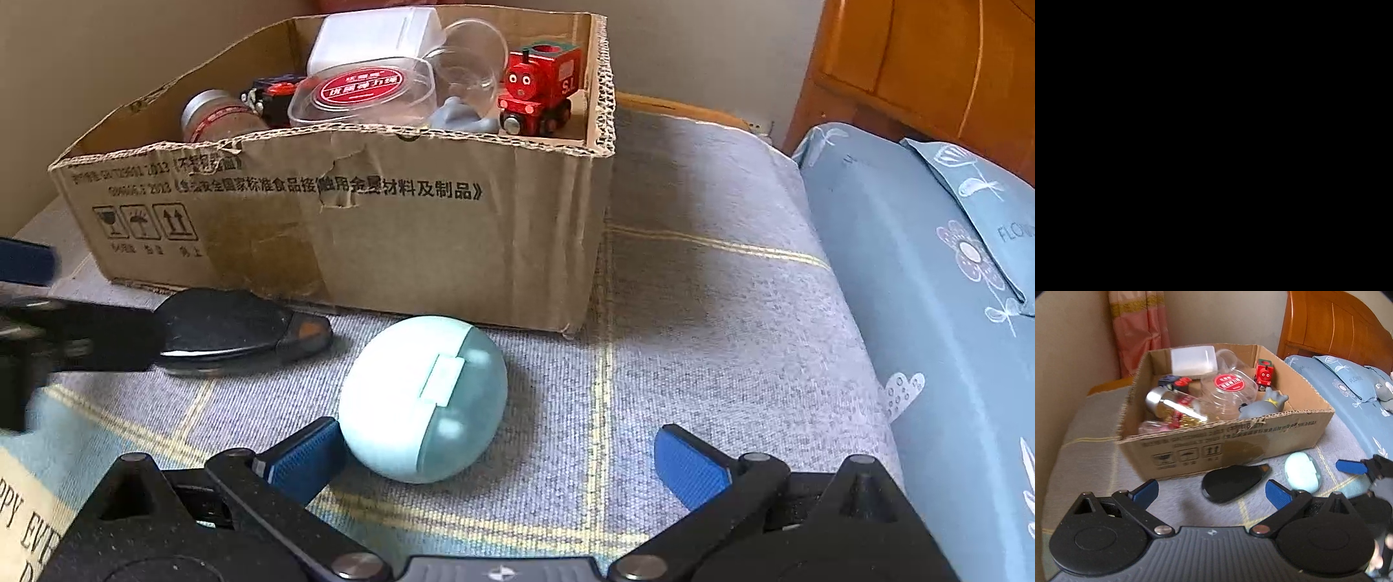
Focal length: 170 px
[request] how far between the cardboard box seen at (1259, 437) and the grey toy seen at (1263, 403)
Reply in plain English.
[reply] It comes to 5.9 centimetres.
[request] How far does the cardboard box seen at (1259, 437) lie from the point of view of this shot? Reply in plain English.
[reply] 16.8 centimetres or so.
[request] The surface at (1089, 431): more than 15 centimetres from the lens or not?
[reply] yes
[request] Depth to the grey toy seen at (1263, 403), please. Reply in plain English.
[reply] Somewhere near 20.3 centimetres.
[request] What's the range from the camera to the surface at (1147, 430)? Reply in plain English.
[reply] Depth: 18.3 centimetres.
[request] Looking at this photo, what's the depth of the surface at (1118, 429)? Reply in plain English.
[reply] Looks like 13.7 centimetres.
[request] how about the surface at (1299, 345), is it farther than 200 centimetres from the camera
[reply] no
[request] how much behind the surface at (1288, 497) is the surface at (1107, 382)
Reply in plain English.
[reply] 43.8 centimetres behind.
